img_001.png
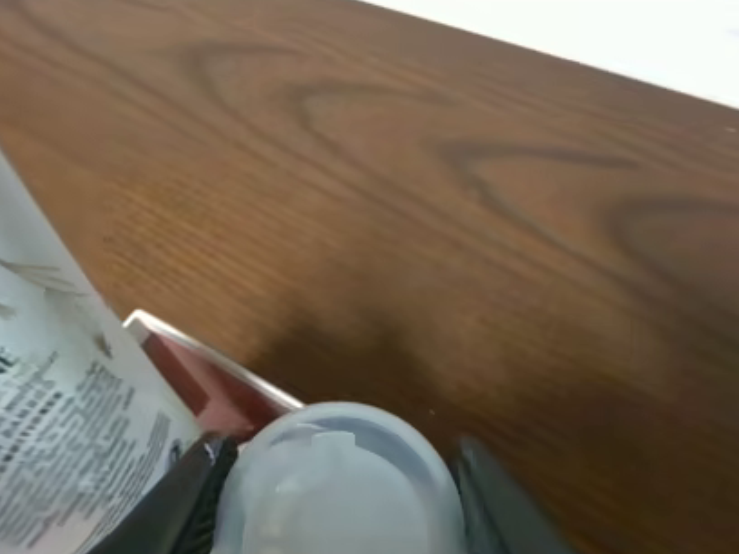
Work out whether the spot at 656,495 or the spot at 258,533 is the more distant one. spot at 656,495
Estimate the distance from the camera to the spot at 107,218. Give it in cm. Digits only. 32.8
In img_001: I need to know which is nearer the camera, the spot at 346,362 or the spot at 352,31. spot at 346,362
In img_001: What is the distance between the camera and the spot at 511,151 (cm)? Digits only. 33.7
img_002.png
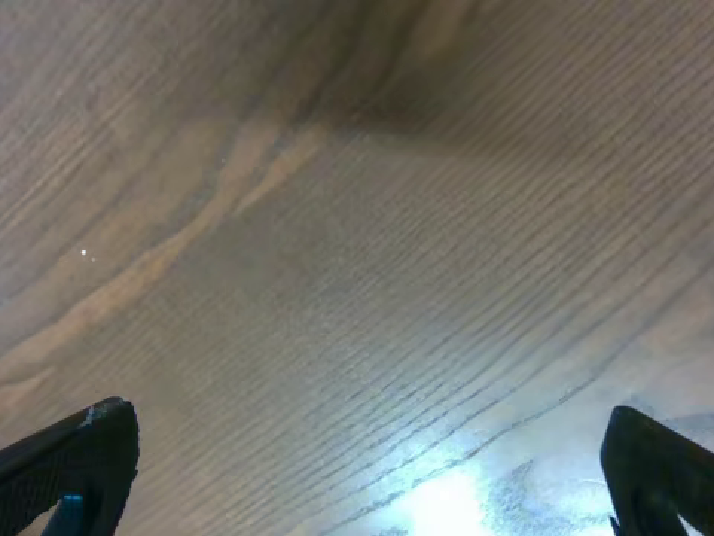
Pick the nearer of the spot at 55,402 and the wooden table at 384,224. wooden table at 384,224
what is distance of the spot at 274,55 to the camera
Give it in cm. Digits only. 23.8
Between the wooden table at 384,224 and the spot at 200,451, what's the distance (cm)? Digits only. 15.9
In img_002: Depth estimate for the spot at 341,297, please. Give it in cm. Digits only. 24.1
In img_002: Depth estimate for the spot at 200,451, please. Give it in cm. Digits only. 26.3
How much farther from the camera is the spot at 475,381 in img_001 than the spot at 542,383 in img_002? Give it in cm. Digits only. 4.6
